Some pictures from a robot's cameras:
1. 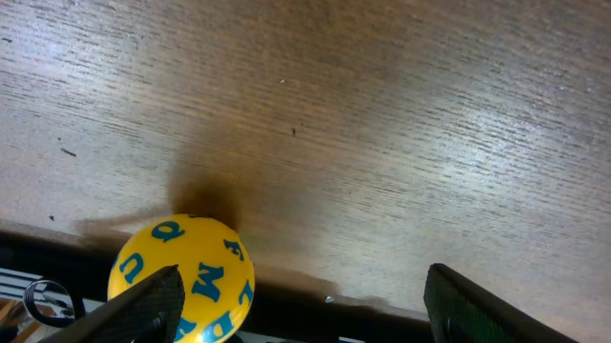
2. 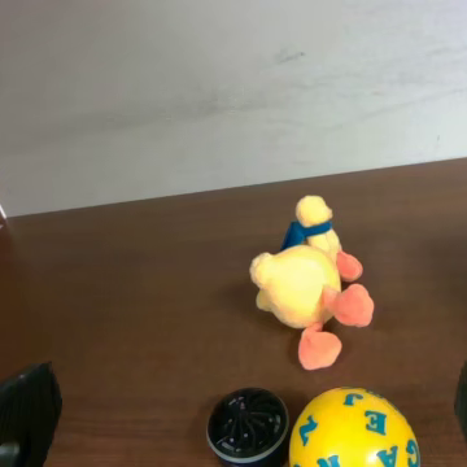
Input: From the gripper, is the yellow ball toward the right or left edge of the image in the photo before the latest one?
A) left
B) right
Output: A) left
